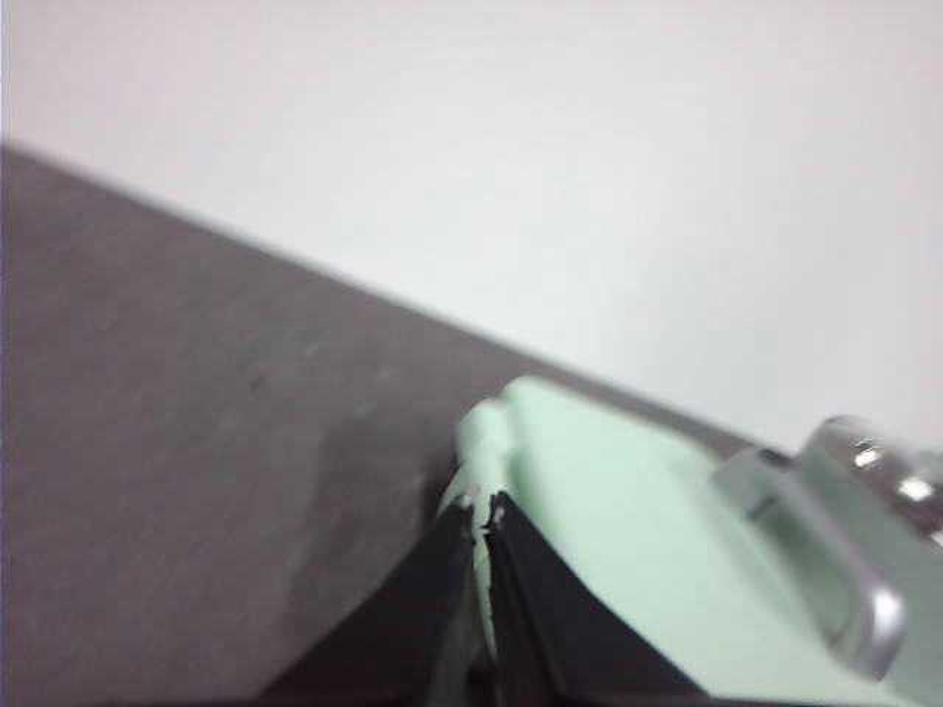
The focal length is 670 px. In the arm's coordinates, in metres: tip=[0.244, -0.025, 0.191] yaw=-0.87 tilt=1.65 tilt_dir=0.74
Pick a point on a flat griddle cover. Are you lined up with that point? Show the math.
Flat griddle cover: pixel (649, 516)
Spot straight below the gripper: below the image
Error right in the image: about 0.120 m
Error up in the image: about 0.195 m
Image right, in the arm's axes = (cos(yaw), sin(yaw)) = (cos(-0.87), sin(-0.87)) = (0.645, -0.764)
Image up, in the arm's axes = (-sin(yaw), cos(yaw)) = (0.764, 0.645)
Move = error right * image right + error up * image up = 0.120 * (0.645, -0.764) + 0.195 * (0.764, 0.645) = (0.226, 0.034) m
New position = tip + move = (0.244, -0.025) + (0.226, 0.034) = (0.470, 0.009) m
Distance to move = sqrt(0.226^2 + 0.034^2) = 0.229 m
Lined up (within 0.02 m)? 0.229 >= 0.02, so no
